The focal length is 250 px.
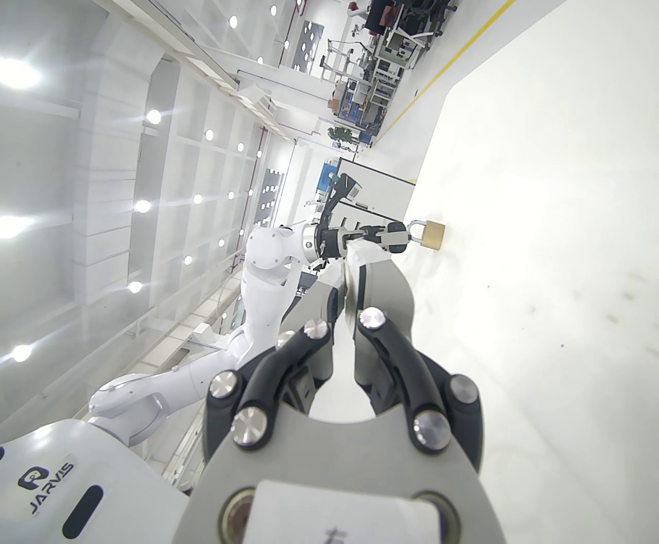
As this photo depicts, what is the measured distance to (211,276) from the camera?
6216mm

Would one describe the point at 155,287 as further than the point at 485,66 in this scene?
Yes

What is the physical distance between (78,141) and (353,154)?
18.719ft

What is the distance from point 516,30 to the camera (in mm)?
1625

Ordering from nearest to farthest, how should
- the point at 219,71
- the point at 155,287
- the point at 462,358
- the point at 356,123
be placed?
the point at 462,358, the point at 219,71, the point at 155,287, the point at 356,123

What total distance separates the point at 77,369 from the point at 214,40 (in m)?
5.684

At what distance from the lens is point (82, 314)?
321.1 centimetres

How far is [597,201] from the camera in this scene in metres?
0.178

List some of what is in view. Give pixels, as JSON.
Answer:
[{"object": "key", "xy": [349, 294]}]

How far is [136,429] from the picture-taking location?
48.2cm

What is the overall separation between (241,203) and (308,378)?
717.7cm

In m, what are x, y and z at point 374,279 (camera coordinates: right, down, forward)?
(0.019, 0.009, 0.108)

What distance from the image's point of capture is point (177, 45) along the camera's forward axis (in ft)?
10.130

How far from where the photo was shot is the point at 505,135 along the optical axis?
319 millimetres

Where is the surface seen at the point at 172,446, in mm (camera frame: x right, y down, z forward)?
(-3117, 3664, 4460)

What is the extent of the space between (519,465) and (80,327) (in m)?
4.893

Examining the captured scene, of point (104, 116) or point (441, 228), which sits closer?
point (441, 228)

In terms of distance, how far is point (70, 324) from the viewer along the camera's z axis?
3062 mm
